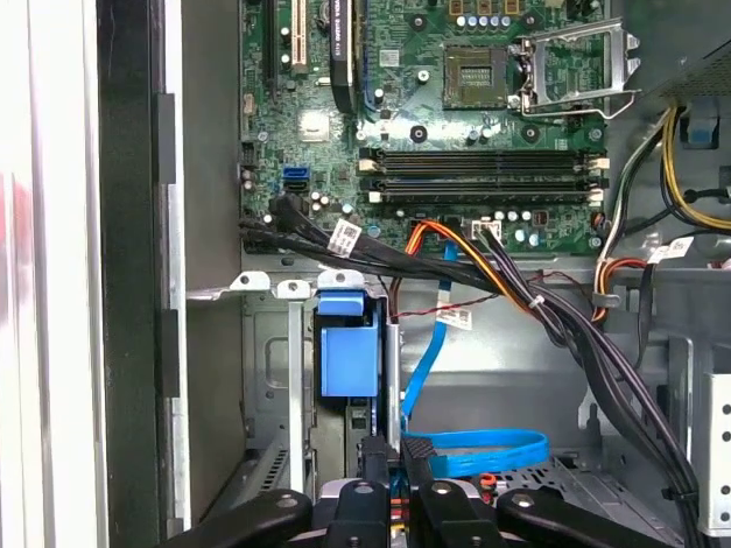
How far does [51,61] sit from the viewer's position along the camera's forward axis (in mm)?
335

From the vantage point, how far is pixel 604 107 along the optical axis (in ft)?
1.001

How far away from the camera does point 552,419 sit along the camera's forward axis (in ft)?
1.085

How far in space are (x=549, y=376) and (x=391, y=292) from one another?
0.150 m

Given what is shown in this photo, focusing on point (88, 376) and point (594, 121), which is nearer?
point (594, 121)

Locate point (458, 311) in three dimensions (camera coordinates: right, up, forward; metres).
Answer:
(0.055, -0.022, 0.272)

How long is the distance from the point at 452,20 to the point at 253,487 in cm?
32.0

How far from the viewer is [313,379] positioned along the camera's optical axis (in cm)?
17.9

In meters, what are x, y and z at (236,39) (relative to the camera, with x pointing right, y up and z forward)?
(-0.086, 0.157, 0.308)

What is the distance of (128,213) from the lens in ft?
0.520

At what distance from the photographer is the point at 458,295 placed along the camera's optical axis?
27.9 cm

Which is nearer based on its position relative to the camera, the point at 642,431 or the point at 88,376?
the point at 642,431

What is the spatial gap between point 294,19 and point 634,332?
0.281m

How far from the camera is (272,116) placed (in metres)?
0.314

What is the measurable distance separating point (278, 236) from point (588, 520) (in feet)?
0.679

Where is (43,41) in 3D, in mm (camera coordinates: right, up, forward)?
(-234, 169, 335)

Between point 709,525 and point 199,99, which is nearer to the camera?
point 709,525

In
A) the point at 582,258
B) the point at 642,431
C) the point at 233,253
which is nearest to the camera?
the point at 642,431

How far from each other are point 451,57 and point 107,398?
284 mm

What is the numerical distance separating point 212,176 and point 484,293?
16.7cm

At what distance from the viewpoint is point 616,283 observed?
0.290m

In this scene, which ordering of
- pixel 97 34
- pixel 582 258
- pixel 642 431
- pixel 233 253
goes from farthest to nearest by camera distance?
1. pixel 582 258
2. pixel 233 253
3. pixel 642 431
4. pixel 97 34

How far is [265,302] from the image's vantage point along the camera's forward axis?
1.071 feet
